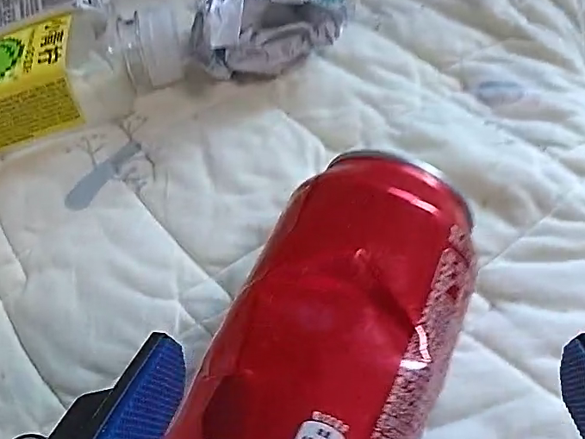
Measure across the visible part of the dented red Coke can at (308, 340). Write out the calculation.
True size: about 5.8 cm
Opposite edges: (232, 305), (436, 399)
Size in the image = sqrt((436 - 232)^2 + (399 - 305)^2) = 225 px
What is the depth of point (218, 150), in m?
0.229
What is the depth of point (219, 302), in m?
0.190
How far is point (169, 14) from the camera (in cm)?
23.1
